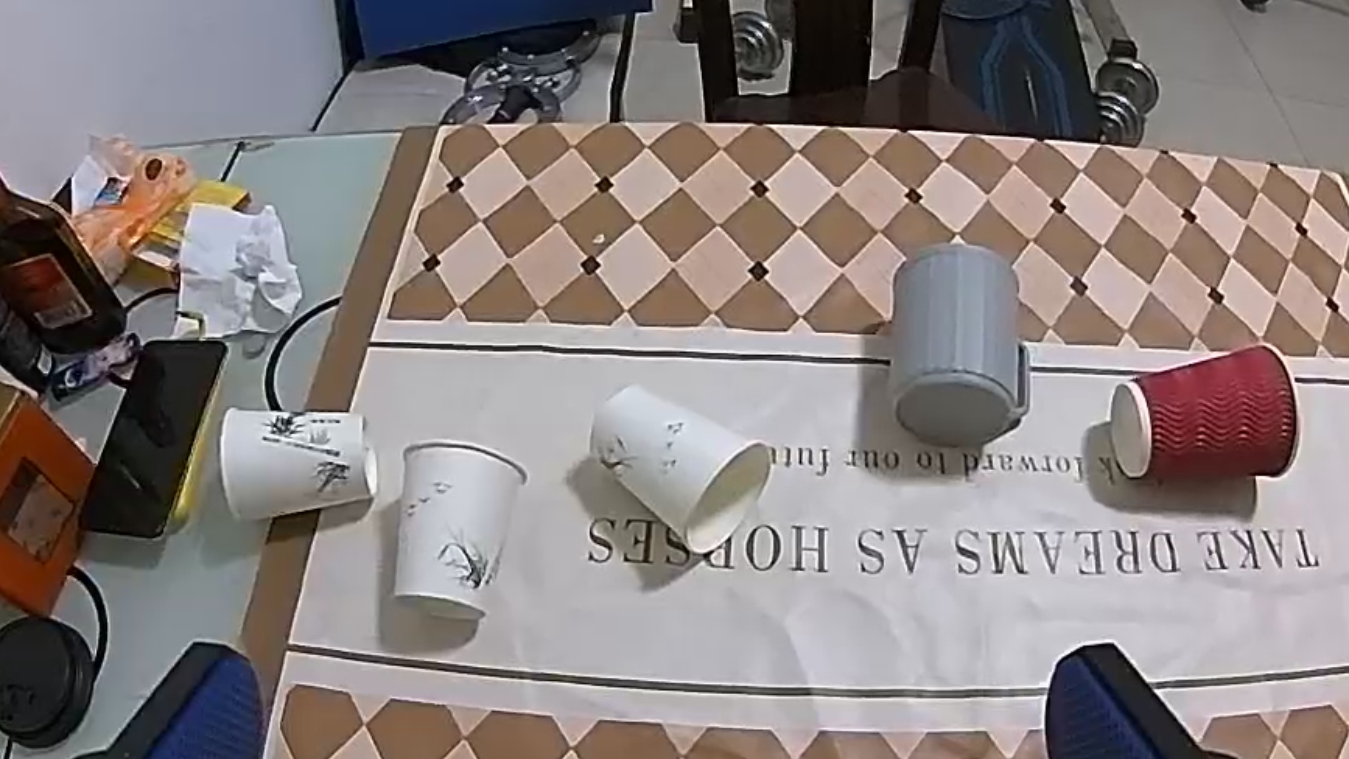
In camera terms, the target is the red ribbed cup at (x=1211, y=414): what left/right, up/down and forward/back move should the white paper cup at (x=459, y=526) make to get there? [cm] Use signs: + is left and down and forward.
[-47.5, -6.2, -0.1]
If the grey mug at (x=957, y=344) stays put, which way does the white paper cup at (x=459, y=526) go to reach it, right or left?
right
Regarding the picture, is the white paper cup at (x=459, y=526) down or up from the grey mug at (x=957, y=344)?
down
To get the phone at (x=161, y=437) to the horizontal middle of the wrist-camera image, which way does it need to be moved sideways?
right
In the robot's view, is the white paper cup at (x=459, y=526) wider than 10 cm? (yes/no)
No
